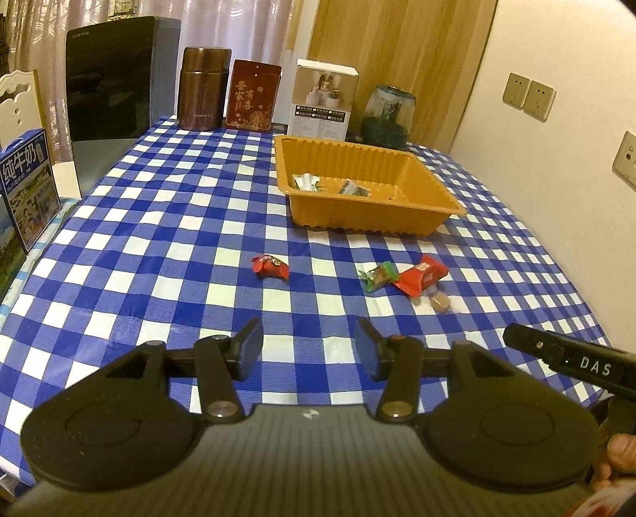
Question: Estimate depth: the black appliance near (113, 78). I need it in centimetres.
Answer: Depth: 61.3 cm.

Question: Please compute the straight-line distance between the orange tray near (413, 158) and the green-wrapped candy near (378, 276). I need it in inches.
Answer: They're about 12.1 in apart.

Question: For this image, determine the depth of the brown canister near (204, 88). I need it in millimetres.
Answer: Its depth is about 553 mm.

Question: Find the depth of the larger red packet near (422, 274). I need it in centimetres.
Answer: Depth: 32.3 cm.

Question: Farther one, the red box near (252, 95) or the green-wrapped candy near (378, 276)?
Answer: I think the red box.

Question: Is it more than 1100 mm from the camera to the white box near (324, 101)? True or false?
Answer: False

